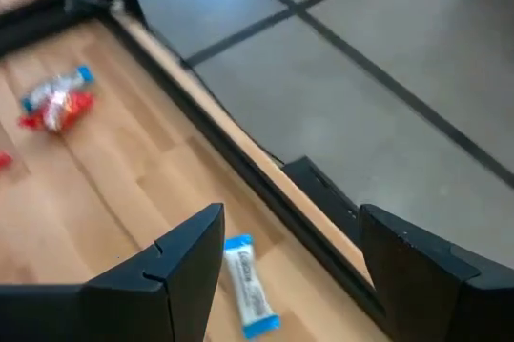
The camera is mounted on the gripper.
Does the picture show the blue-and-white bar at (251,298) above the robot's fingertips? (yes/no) No.
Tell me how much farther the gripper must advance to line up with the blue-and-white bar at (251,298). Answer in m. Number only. 0.136
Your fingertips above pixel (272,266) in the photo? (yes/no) Yes.
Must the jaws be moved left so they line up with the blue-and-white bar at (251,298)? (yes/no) Yes.
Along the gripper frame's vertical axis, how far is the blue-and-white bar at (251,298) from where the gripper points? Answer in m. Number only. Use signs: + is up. -0.163
